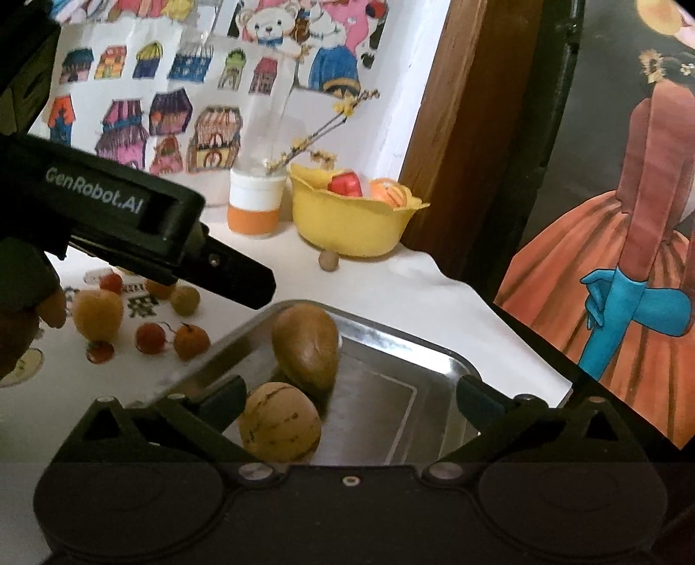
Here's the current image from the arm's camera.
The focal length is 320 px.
Prompt: I want to know how far the metal tray near x=439, y=353 is from the camera. (Unit: mm) A rough figure will do. Reply in plain English.
Response: The distance between the lens and the metal tray near x=439, y=353 is 282 millimetres.

Prompt: what depth is the mango near x=306, y=350 at
(Unit: mm) A rough figure will do. Reply in plain English.
Response: Along the camera's viewing axis, the mango near x=306, y=350 is 219 millimetres out.

Prompt: Is the point at x=521, y=400 more distant from the camera than 66 millimetres? Yes or no?
Response: yes

Prompt: What distance separates the round melon near x=279, y=421 from the camera (mm)? A rough figure will do. Reply in plain English.
Response: From the lens, the round melon near x=279, y=421 is about 157 millimetres away.

Prompt: From the camera's point of view, which is nearer: the point at x=83, y=384 or the point at x=468, y=234? Reply in plain English.
Response: Between the point at x=83, y=384 and the point at x=468, y=234, the one more in the foreground is the point at x=83, y=384.

Prompt: quick q: the point at x=387, y=474 farther from cam than the point at x=74, y=284? Yes or no?
Response: no

